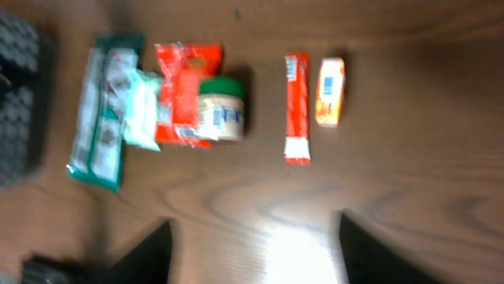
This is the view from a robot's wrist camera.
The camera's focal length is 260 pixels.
The gap from the gripper tips to the red stick packet at pixel column 296, row 152 is around 0.266 meters.
